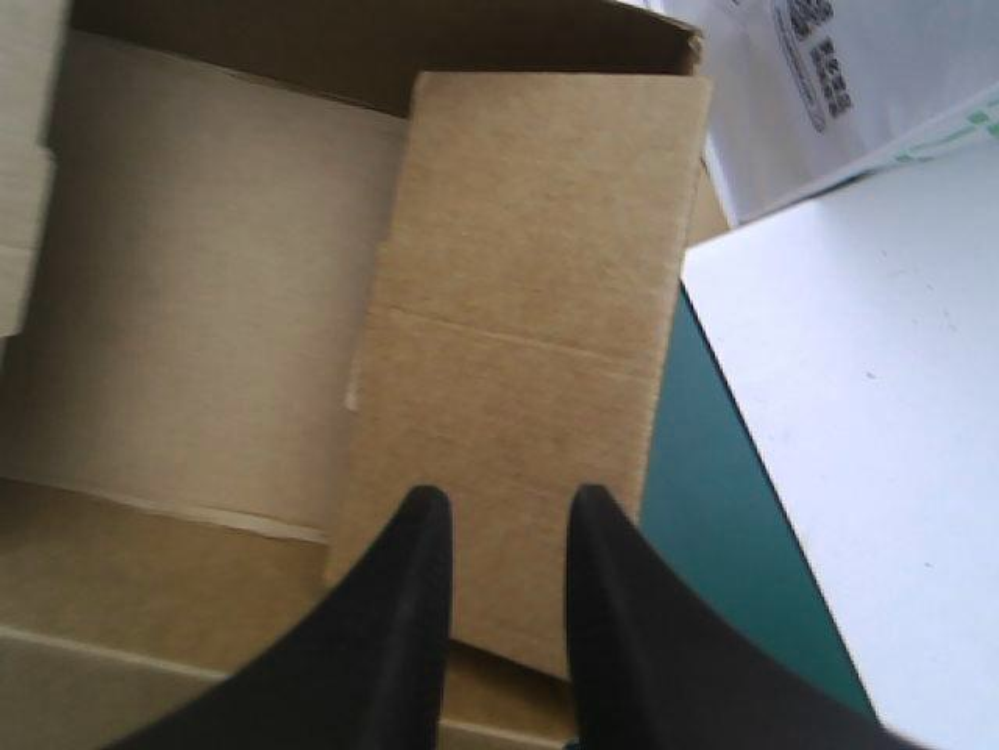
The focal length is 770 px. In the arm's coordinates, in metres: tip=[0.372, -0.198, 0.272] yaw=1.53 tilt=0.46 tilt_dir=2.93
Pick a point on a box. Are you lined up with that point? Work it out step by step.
Box: at (227, 139)
Where the gripper would land: (456, 458)
Error right in the picture ≈ -0.097 m
Error up in the picture ≈ 0.127 m
Picture right, in the arm's axes = (cos(yaw), sin(yaw)) = (cos(1.53), sin(1.53)) = (0.041, 0.999)
Picture up, in the arm's axes = (-sin(yaw), cos(yaw)) = (-0.999, 0.041)
Move = error right × picture right + error up × picture up = -0.097 × (0.041, 0.999) + 0.127 × (-0.999, 0.041) = (-0.131, -0.092) m
Goal = tip + move = (0.372, -0.198) + (-0.131, -0.092) = (0.241, -0.290) m
Length of the move = √((-0.131)² + (-0.092)²) = 0.160 m
Lined up (within 0.02 m)? 0.160 ≥ 0.02, so no
